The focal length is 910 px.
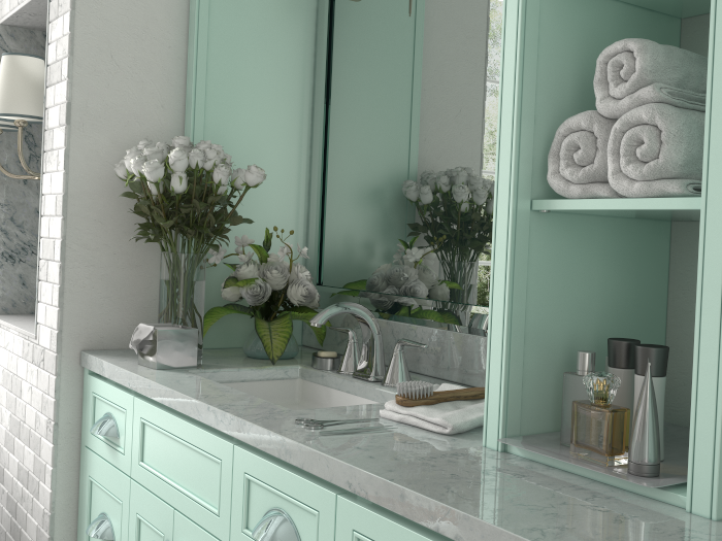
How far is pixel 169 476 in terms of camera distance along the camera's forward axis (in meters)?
2.19

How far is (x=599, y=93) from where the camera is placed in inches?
59.5

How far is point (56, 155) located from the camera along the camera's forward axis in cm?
278

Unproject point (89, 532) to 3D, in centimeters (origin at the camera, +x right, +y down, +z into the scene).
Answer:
(-74, 71, 255)

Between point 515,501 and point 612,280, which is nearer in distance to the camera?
point 515,501

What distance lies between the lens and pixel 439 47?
2.51m

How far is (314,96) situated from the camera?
307cm

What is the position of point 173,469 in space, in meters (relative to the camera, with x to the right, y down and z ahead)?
(-0.43, 0.46, 2.17)

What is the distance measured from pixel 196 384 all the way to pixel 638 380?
1.12 meters

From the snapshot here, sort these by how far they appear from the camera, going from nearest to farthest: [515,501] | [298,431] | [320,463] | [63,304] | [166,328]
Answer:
[515,501] < [320,463] < [298,431] < [166,328] < [63,304]

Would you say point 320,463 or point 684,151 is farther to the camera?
point 320,463

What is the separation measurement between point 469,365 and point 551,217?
78cm

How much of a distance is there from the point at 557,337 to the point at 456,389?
1.33ft

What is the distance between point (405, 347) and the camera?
102 inches

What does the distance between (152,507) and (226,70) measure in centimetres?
137

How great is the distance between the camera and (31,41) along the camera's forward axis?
11.6 ft

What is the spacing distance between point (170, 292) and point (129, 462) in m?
0.49

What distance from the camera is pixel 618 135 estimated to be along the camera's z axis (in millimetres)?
1448

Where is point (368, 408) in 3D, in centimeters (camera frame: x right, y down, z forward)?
(2, 30, 200)

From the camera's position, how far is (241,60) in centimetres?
293

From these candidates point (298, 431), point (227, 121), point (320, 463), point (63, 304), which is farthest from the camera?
point (227, 121)

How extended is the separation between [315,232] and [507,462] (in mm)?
1609

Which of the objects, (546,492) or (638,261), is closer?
(546,492)
